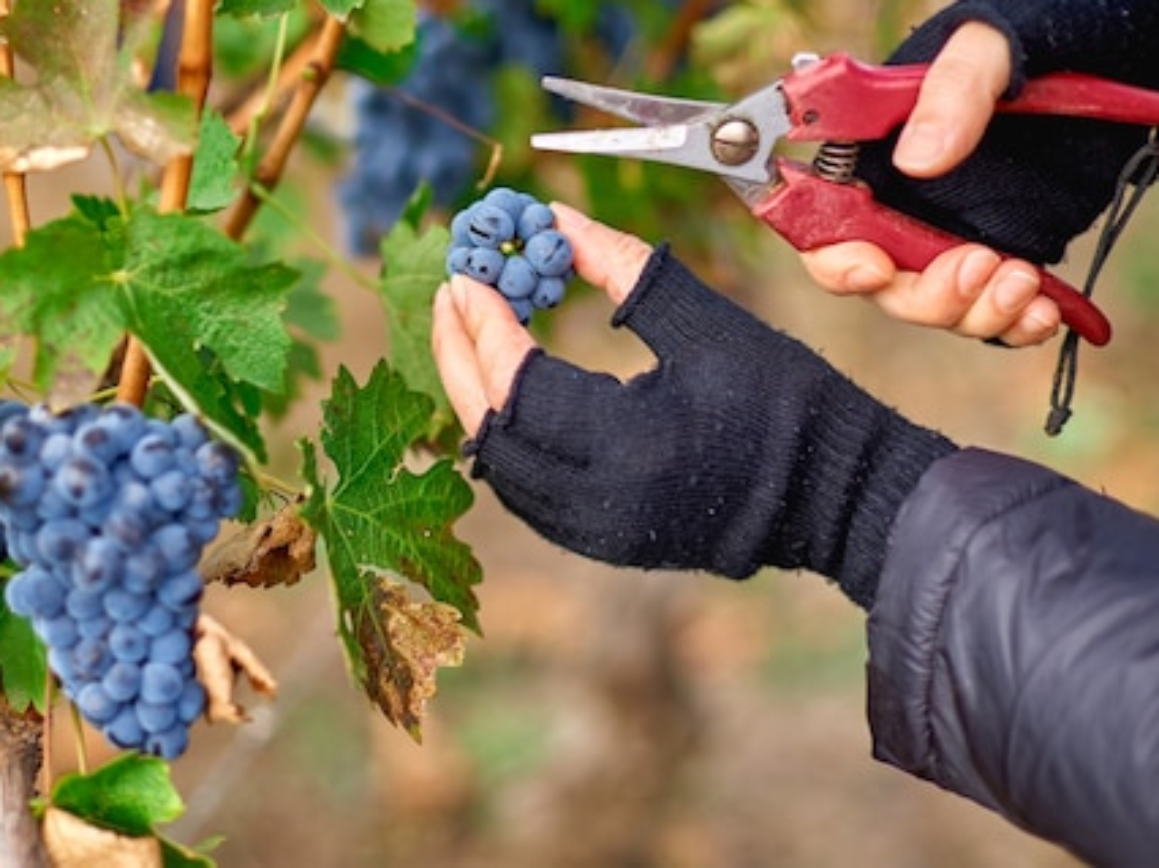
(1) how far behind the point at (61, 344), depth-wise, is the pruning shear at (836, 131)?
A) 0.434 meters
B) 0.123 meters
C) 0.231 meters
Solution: B
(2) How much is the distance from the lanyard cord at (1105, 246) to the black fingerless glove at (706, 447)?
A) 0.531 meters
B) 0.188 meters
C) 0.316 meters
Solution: B
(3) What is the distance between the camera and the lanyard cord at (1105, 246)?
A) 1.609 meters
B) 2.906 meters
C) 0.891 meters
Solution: C
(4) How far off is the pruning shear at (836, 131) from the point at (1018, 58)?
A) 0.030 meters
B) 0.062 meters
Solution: B
